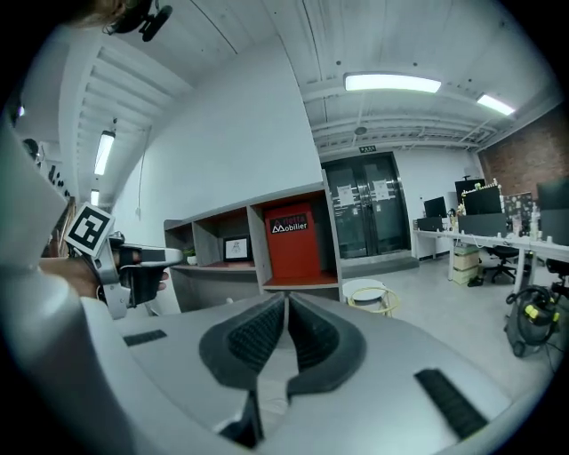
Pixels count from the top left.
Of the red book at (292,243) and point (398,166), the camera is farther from point (398,166).
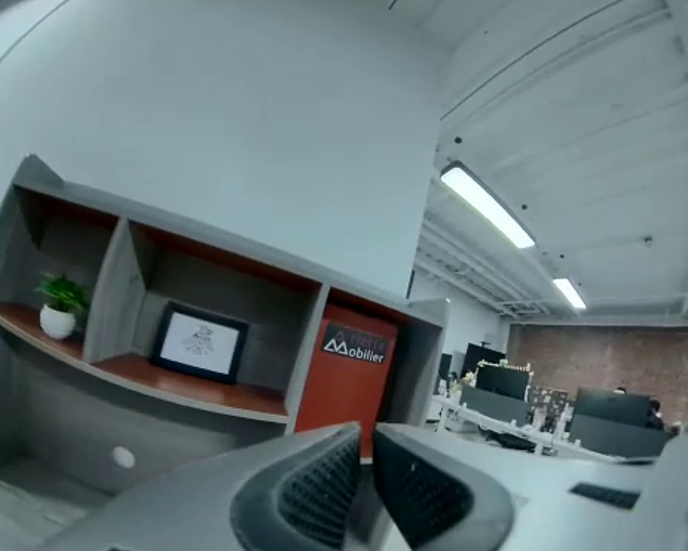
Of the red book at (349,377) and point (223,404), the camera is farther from the red book at (349,377).
